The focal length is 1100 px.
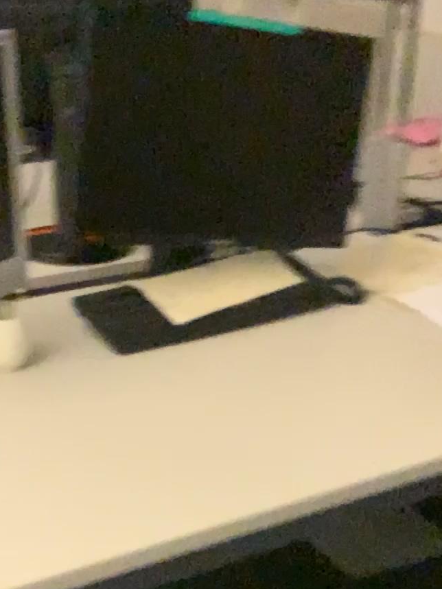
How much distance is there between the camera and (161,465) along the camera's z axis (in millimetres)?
1395

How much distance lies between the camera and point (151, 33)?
171cm

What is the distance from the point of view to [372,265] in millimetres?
2138

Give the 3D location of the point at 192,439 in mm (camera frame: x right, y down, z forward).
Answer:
(-38, 196, 1467)

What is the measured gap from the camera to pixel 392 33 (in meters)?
2.35

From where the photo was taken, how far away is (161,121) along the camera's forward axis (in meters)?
1.75

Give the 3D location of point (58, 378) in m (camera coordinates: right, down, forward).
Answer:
(-0.24, 0.12, 1.62)

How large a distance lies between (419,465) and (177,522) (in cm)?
36

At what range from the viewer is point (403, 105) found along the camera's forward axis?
2465mm

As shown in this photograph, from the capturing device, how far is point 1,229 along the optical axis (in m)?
1.63

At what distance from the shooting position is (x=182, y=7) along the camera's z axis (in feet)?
6.36

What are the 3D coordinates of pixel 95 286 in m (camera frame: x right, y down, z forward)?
(-0.21, -0.01, 1.78)

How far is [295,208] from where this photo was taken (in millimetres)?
1925
